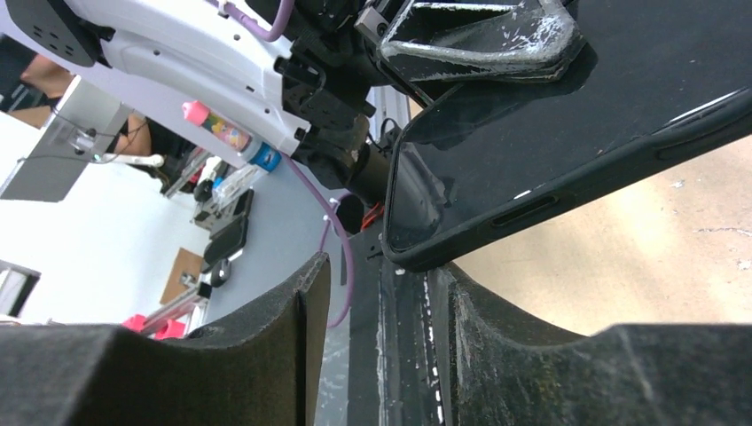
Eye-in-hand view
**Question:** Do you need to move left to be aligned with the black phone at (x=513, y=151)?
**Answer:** no

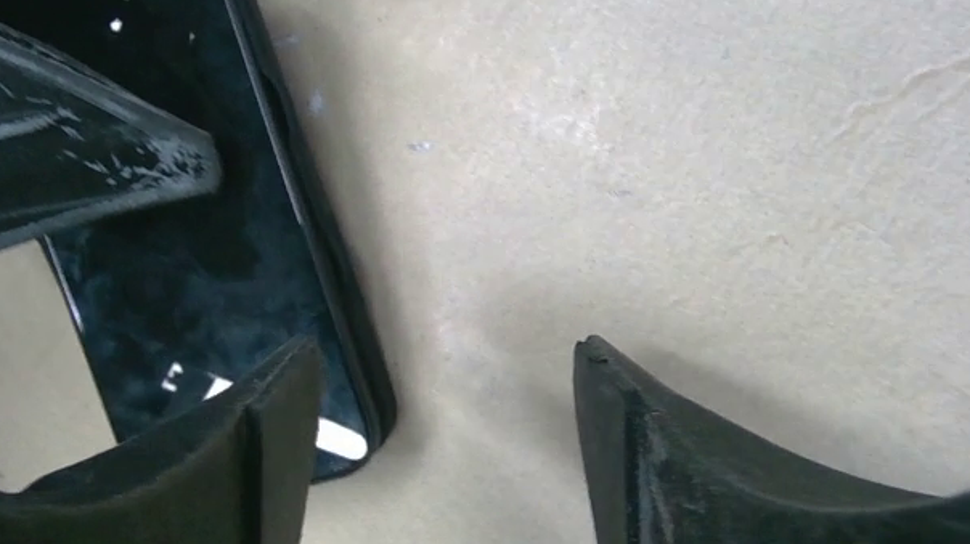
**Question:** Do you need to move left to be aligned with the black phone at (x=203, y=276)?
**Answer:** yes

